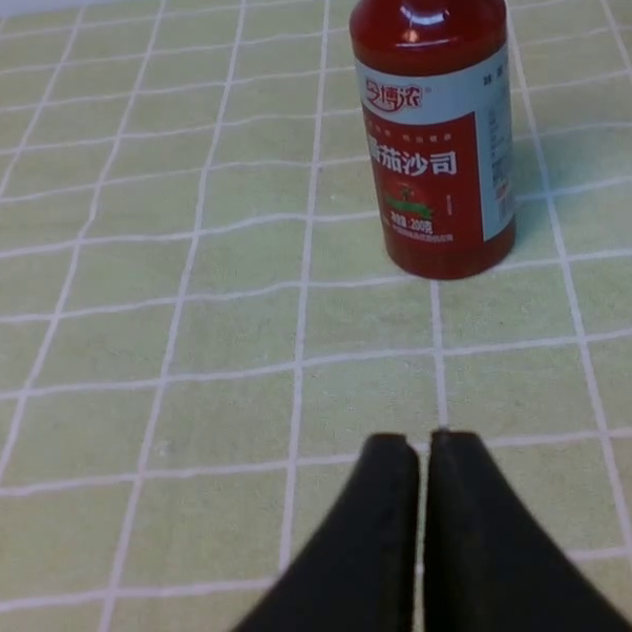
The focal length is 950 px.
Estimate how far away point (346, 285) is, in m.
0.354
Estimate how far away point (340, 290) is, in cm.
35.2
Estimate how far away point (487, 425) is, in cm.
29.7
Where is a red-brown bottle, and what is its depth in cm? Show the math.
Position in the image: (435, 97)
Edges: (358, 80), (508, 74)
Span in pixels = sqrt((508 - 358)^2 + (80 - 74)^2) = 150 px
Real span ≈ 4.8 cm
Distance = focal length * real span / span in pixels = 950 * 4.8 / 150 = 30.4 cm
